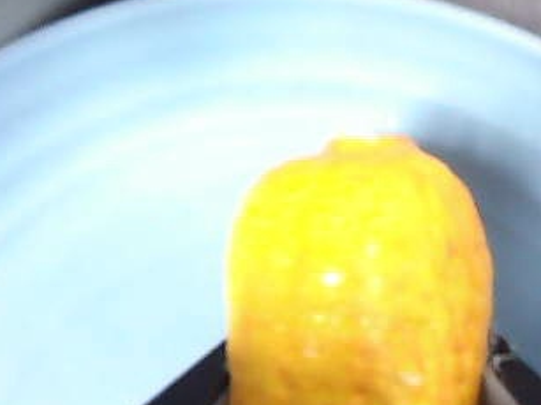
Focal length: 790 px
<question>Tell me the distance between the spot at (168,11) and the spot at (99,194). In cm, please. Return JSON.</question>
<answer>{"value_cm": 3.8}</answer>
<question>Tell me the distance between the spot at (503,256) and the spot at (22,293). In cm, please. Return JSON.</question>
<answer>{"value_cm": 9.2}</answer>
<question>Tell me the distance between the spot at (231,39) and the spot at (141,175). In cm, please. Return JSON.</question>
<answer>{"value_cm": 3.2}</answer>
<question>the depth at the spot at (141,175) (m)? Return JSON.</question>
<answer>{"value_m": 0.158}</answer>
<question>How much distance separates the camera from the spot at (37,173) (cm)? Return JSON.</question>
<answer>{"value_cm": 15.9}</answer>
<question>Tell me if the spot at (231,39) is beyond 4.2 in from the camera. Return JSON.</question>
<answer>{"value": true}</answer>
